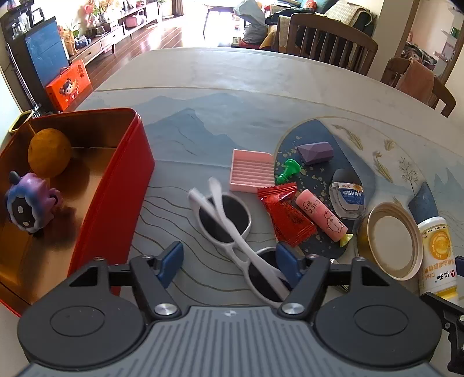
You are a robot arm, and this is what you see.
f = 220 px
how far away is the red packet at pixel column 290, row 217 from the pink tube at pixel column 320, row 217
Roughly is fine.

1 inch

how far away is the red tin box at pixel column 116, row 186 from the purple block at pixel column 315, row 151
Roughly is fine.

7 inches

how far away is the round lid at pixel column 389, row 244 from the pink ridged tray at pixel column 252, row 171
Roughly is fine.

6 inches

